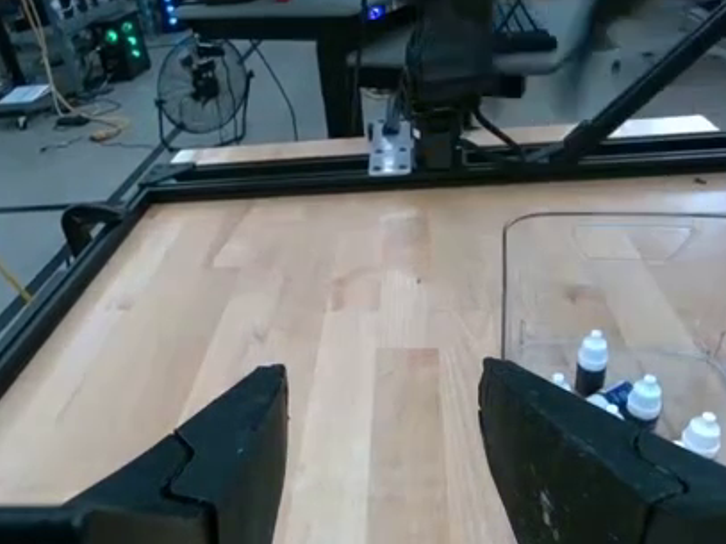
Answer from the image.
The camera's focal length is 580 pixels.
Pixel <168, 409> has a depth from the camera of 433 millimetres.
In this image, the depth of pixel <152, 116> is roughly 3705 millimetres.
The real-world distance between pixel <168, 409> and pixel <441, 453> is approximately 207 millimetres.
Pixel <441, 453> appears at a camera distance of 379 millimetres.
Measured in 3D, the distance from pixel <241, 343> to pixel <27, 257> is 2227 millimetres.
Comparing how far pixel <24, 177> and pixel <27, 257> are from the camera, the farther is pixel <24, 177>.
